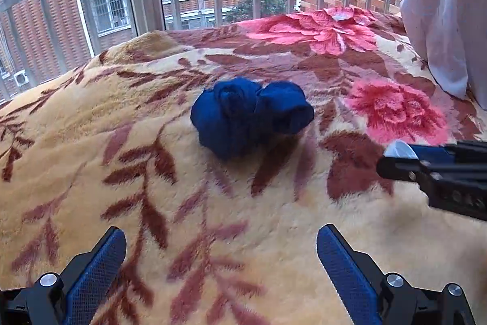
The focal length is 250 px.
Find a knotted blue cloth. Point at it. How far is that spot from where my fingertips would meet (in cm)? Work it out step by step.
Where the fingertips would meet: pixel (222, 227), depth ≈ 13.1 cm
Knotted blue cloth: pixel (237, 115), depth ≈ 20.5 cm
Ahead = object depth - fingertip depth = 20.5 - 13.1 = 7.4 cm
Right of the fingertips ≈ 1.3 cm
Down from the fingertips ≈ -7.4 cm
Distance = sqrt(ahead^2 + right^2 + down^2) = sqrt(7.4^2 + 1.3^2 + (-7.4)^2) = 10.5 cm
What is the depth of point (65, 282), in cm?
6.6
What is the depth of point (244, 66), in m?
0.374
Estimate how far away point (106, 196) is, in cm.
20.5
